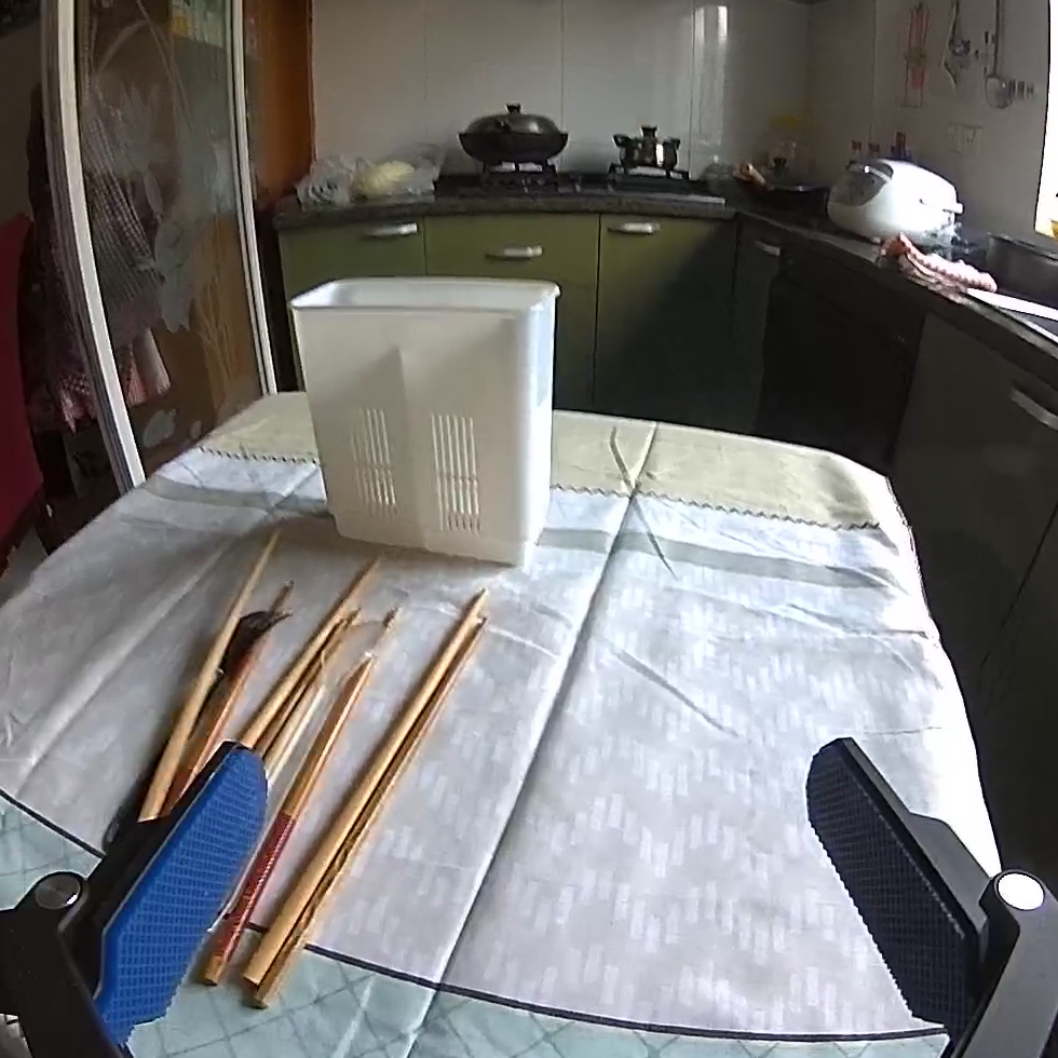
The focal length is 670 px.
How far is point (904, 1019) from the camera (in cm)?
17.6
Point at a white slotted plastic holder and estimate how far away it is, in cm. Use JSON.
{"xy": [428, 375], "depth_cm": 33.5}
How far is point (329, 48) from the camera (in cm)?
162.6
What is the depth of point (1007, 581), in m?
0.785
